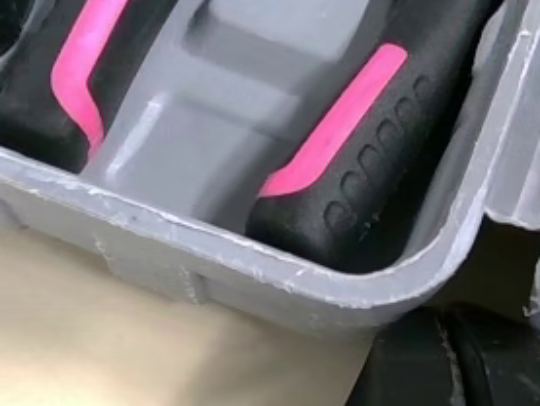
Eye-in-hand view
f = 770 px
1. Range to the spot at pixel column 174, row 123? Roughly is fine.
0.10 m.
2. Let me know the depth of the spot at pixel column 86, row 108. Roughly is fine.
0.09 m.
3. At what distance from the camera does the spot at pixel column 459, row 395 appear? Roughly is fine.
0.07 m.
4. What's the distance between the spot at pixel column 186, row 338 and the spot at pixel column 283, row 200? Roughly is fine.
0.03 m.
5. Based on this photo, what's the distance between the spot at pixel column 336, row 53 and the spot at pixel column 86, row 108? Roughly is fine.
0.03 m.
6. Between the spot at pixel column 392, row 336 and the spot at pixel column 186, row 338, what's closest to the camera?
The spot at pixel column 392, row 336.
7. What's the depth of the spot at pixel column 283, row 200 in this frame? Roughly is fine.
0.08 m.
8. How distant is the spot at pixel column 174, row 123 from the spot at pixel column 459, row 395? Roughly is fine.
0.05 m.
